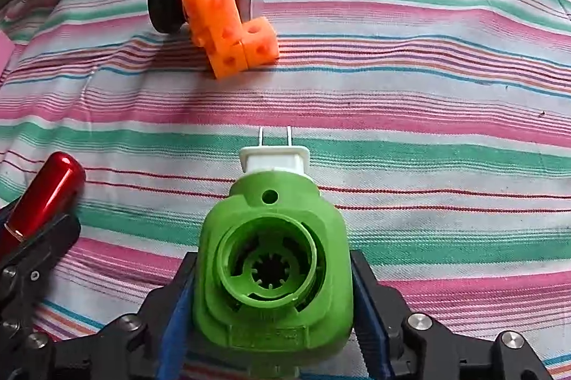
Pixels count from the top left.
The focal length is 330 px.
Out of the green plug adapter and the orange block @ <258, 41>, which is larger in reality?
The green plug adapter

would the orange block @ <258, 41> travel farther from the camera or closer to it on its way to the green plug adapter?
Closer

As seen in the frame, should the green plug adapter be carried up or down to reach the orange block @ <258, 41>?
Up

